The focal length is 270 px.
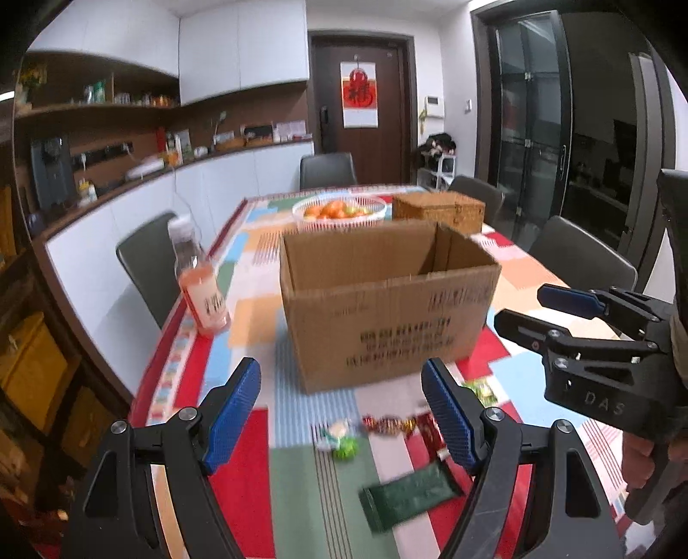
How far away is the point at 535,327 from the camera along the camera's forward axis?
0.365 ft

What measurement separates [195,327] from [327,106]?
2.342 m

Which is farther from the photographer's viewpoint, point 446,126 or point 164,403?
point 446,126

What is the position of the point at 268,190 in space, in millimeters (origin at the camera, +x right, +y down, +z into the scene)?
(-561, -795, 1907)

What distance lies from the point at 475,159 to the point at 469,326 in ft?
6.585

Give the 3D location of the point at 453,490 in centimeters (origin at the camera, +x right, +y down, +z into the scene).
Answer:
(10.9, 19.2, 18.5)

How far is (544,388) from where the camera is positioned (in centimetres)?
26.9

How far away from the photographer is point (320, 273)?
1.221 feet

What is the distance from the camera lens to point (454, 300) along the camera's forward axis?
25.5 cm

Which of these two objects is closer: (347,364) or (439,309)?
(439,309)

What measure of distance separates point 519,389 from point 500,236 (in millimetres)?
559

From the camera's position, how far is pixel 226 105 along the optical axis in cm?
164.6

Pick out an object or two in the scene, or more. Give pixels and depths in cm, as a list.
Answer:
- red packet (432,434): 24.3 cm
- wicker box (439,208): 61.7 cm
- gold-red sweet (389,424): 25.2 cm
- dark green bar (409,495): 18.9 cm
- open cardboard box (387,300): 23.8 cm
- small green-white sweet (345,442): 23.2 cm

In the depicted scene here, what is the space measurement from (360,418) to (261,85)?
83.50 inches

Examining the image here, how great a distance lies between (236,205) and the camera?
1.916 m

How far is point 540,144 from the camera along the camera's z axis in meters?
1.104

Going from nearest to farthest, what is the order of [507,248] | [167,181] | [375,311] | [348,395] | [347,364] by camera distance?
[375,311] → [347,364] → [348,395] → [507,248] → [167,181]

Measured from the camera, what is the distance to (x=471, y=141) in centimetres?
169.5
